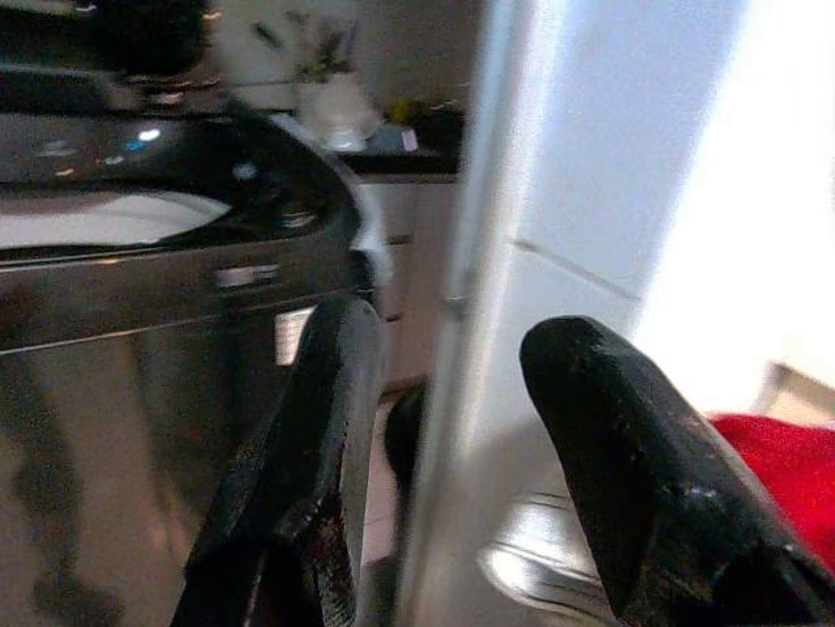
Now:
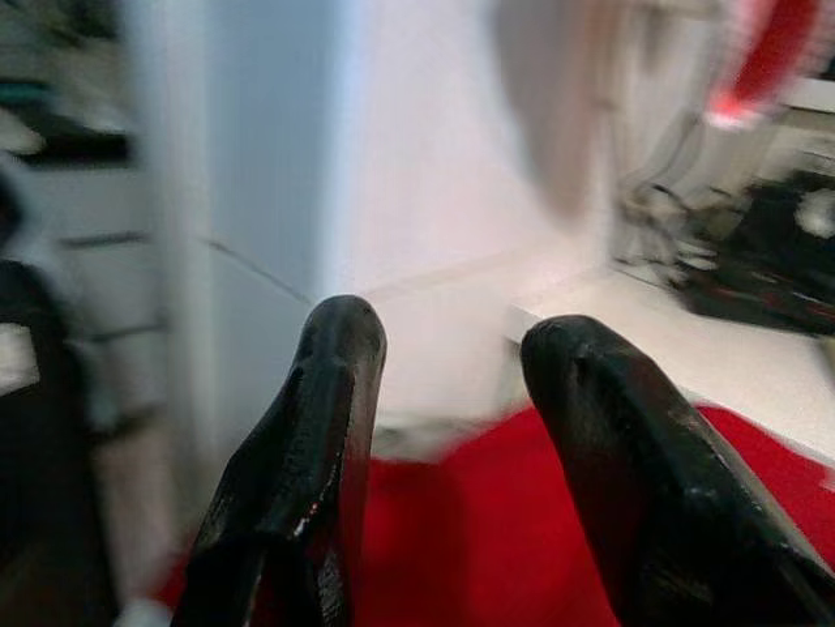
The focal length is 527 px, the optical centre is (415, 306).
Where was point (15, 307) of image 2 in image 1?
[351, 289]
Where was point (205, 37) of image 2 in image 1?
[549, 63]
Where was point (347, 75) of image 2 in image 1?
[720, 89]
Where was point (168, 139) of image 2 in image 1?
[493, 152]
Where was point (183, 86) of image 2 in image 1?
[516, 106]
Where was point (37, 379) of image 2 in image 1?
hidden
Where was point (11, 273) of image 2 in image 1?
[354, 261]
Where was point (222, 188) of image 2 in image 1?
[541, 195]
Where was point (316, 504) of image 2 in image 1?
on the gripper
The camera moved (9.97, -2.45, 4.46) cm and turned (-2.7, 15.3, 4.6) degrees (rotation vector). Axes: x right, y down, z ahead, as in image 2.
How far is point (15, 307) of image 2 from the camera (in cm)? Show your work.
In image 1: (351, 289)
Lens distortion: small
With the camera's turn undone = (351, 289) rotated by (2.7, -15.3, -4.6) degrees = (197, 273)
Disparity in x = 197 - 15 = 182 px
Pixels from centre = 197 - 415 = -218 px
Depth = (focal length · move right - pixels from centre · move ahead) / disparity = (527 · 9.97 - (-218) · 4.46) / 182 = (5254.19 - (-972.28)) / 182 = 6226.47 / 182 = 34.2 cm
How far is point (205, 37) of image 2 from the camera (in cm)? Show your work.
In image 1: (549, 63)
Lens distortion: small
With the camera's turn undone = (549, 63) rotated by (2.7, -15.3, -4.6) degrees = (386, 35)
Disparity in x = 386 - 205 = 181 px
Pixels from centre = 386 - 415 = -29 px
Depth = (focal length · move right - pixels from centre · move ahead) / disparity = (527 · 9.97 - (-29) · 4.46) / 181 = (5254.19 - (-129.34)) / 181 = 5383.53 / 181 = 29.7 cm
